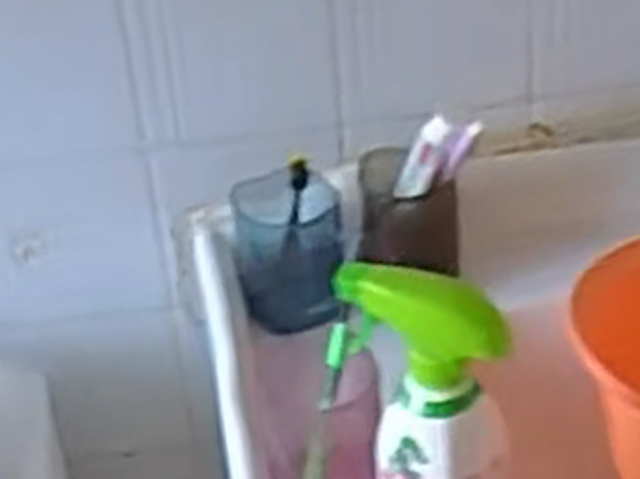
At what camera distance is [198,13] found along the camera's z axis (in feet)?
3.555

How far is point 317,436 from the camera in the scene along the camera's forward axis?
3.092 feet

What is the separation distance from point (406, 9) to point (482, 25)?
0.058 metres

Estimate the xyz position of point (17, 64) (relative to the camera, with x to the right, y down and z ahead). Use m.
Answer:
(-0.216, -0.124, 1.082)

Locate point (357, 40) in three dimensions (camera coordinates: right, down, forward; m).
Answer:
(0.028, -0.147, 1.114)

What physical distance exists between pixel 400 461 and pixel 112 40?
42.2 centimetres

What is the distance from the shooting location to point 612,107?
3.856 ft

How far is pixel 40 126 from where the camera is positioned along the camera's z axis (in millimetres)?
1113

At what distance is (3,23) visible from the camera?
1.059 meters

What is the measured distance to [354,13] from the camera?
1099 millimetres

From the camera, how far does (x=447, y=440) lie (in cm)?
80.3

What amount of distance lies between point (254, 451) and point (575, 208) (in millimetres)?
372

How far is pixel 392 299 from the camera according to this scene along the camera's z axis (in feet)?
2.590

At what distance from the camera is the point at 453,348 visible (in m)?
0.785

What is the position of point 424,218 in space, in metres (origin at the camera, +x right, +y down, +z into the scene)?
(0.078, -0.015, 1.102)
